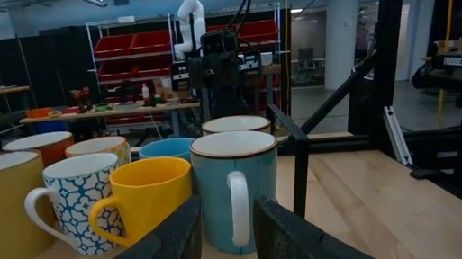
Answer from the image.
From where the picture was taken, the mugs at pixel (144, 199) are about 28.2 centimetres away.
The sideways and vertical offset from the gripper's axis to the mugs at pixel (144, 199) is 7.0 centimetres left and 7.5 centimetres down.
